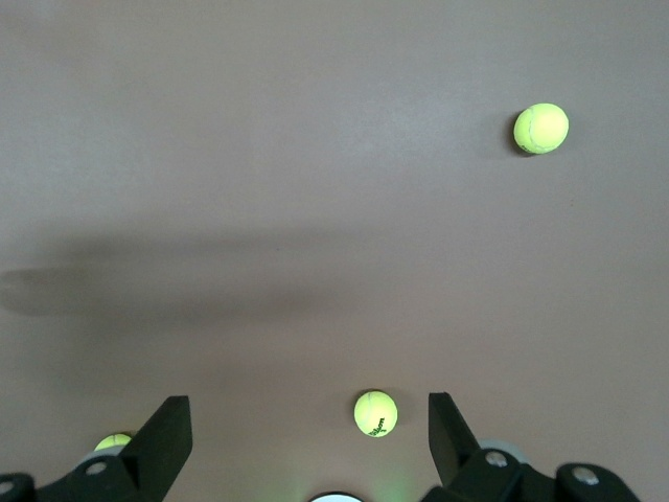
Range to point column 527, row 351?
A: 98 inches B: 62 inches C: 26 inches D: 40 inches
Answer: C
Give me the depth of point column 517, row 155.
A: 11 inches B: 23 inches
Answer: B
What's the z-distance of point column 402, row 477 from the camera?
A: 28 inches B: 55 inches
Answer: A
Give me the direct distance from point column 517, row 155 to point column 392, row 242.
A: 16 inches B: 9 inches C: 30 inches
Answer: B
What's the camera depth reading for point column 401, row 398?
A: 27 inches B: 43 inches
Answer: A
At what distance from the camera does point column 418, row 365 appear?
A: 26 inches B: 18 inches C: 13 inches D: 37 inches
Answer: A
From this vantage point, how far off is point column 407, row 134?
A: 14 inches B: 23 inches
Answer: B
